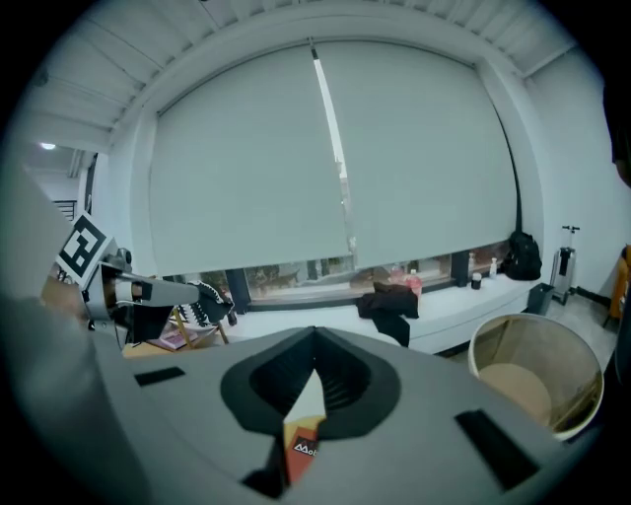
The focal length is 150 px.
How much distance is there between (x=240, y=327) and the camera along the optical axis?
0.842 meters

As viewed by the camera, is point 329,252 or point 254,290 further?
point 254,290

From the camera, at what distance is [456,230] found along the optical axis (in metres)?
0.751

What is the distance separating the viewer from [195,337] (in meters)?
0.642

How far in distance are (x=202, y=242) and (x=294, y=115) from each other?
3.443 ft

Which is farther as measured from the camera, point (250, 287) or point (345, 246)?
point (250, 287)

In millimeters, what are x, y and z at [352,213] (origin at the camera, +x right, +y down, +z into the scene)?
(182, -218, 774)

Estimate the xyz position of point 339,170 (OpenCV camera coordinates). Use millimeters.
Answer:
(116, -463, 754)

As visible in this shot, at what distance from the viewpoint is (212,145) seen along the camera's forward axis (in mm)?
794

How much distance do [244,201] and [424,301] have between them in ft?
4.290

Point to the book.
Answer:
(302, 448)

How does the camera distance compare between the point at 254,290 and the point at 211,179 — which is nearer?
the point at 211,179

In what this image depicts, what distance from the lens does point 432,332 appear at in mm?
653

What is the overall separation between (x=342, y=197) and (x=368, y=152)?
12.14 inches

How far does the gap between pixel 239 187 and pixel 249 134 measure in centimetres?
36.9

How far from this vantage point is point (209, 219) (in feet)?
2.894

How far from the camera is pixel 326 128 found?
722mm

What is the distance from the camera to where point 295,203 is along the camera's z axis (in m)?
0.809
